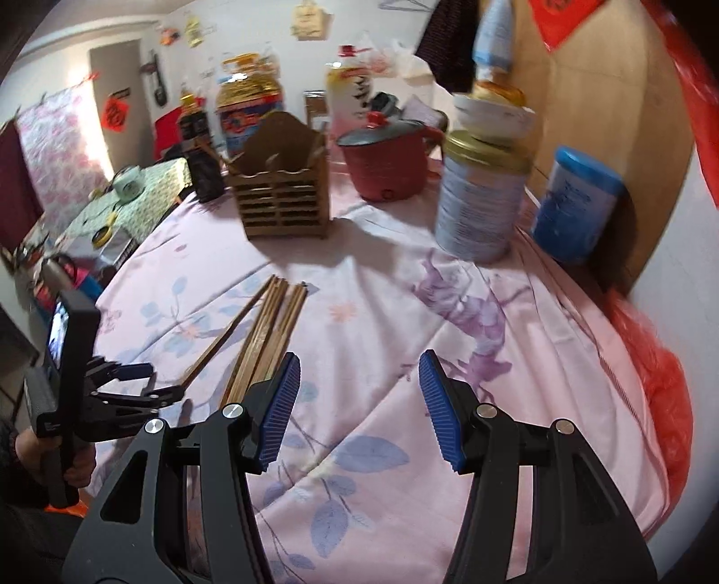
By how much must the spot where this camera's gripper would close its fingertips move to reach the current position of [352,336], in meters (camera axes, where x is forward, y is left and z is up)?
(0.175, 0.010, -0.017)

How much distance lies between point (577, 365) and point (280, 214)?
0.464 meters

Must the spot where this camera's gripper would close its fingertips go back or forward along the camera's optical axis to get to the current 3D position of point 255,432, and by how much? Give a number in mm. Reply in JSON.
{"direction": "back", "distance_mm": 65}

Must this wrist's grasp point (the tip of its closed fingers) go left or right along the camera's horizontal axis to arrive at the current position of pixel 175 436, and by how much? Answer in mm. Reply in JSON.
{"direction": "left", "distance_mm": 55}

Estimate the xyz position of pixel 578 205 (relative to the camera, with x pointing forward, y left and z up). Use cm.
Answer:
(30.7, -32.9, 12.5)

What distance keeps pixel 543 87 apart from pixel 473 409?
2.604 ft

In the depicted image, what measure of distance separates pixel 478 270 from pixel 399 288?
4.79 inches

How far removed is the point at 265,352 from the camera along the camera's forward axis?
28.8cm

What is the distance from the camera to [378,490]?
0.186 metres

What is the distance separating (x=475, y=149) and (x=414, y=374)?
10.71 inches

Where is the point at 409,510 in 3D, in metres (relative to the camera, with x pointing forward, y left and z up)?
(0.170, -0.040, -0.183)

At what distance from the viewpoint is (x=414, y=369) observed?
0.273 meters

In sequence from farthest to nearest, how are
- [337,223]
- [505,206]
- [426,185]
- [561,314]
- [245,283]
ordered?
[426,185] → [337,223] → [245,283] → [505,206] → [561,314]

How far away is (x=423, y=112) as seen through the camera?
0.974m

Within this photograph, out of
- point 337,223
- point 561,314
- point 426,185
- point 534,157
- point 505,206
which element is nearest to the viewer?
point 561,314

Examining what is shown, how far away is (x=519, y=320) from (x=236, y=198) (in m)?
0.442

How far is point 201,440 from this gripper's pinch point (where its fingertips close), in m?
0.086

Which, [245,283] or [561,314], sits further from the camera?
[245,283]

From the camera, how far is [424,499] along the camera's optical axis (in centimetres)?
17.6

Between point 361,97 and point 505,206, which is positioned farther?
point 361,97

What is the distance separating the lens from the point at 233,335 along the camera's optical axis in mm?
305

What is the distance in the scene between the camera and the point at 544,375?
24.2 cm

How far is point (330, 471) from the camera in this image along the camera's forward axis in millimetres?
200

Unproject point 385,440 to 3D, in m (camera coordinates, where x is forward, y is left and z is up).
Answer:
(0.220, -0.022, -0.137)

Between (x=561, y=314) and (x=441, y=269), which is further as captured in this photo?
(x=441, y=269)

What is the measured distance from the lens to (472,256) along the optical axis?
1.270 ft

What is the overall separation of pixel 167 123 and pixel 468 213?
3.113m
